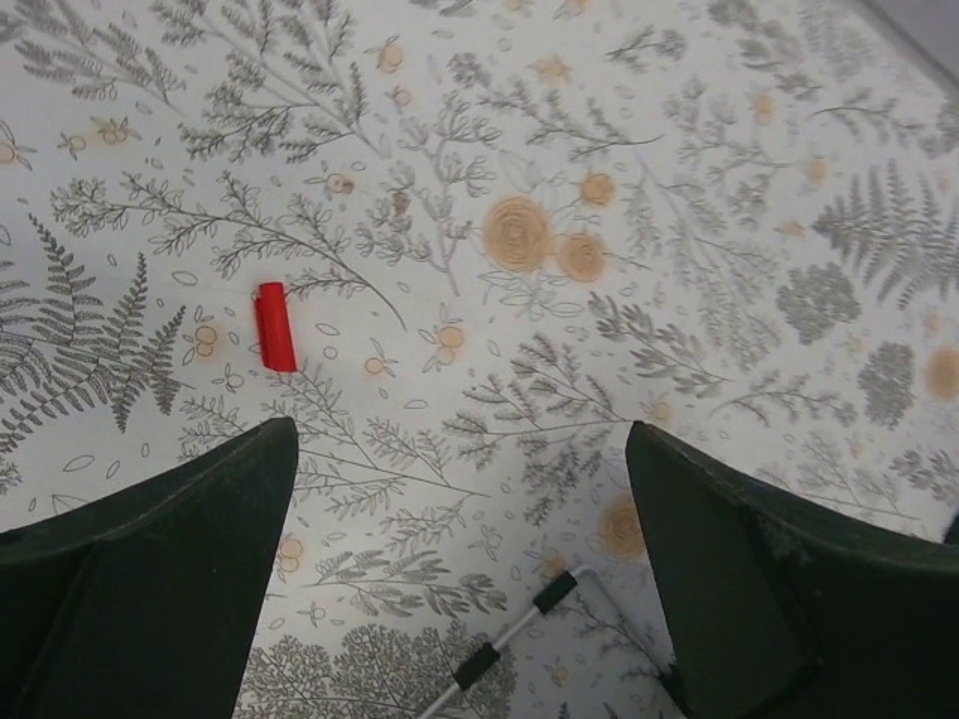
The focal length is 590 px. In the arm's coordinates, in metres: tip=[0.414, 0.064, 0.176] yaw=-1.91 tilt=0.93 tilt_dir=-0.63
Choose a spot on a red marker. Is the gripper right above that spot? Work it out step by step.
Red marker: pixel (277, 355)
Where the gripper would land: (355, 400)
Gap right in the image: about -0.037 m
Gap up in the image: about 0.022 m
Image right, in the arm's axes = (cos(yaw), sin(yaw)) = (cos(-1.91), sin(-1.91)) = (-0.333, -0.943)
Image up, in the arm's axes = (-sin(yaw), cos(yaw)) = (0.943, -0.333)
Move = gap right * image right + gap up * image up = -0.037 * (-0.333, -0.943) + 0.022 * (0.943, -0.333) = (0.033, 0.028) m
Target = tip + move = (0.414, 0.064) + (0.033, 0.028) = (0.447, 0.092) m
Length of the move = sqrt(0.033^2 + 0.028^2) = 0.043 m
Lined up (within 0.02 m)? 0.043 >= 0.02, so no
